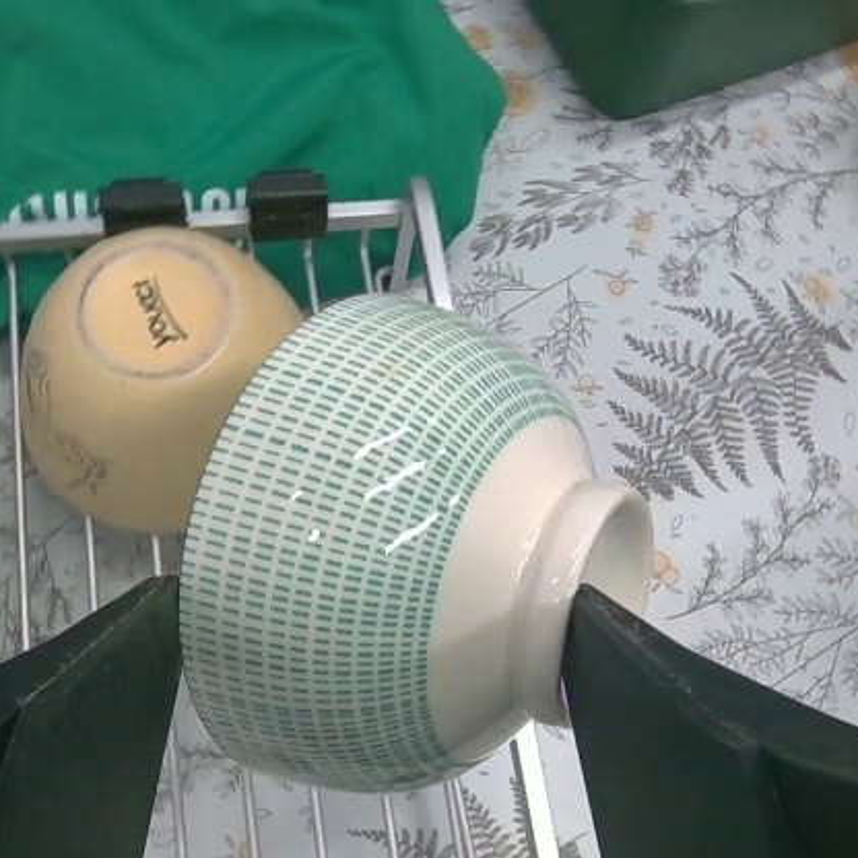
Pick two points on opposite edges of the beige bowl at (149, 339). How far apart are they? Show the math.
Actual size ≈ 10.1 cm
Edges: (64, 499), (214, 235)
Apparent size = √((214 - 64)² + (499 - 235)²) = 304 px
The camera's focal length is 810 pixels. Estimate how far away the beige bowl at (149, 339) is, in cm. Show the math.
Distance = focal length · actual size / apparent size = 810 · 10.1 / 304 = 26.9 cm
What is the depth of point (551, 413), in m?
0.16
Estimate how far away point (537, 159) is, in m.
0.42
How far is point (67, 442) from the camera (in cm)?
25.6
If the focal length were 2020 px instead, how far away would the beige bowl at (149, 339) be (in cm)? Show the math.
Distance = focal length · actual size / apparent size = 2020 · 10.1 / 304 = 67.1 cm
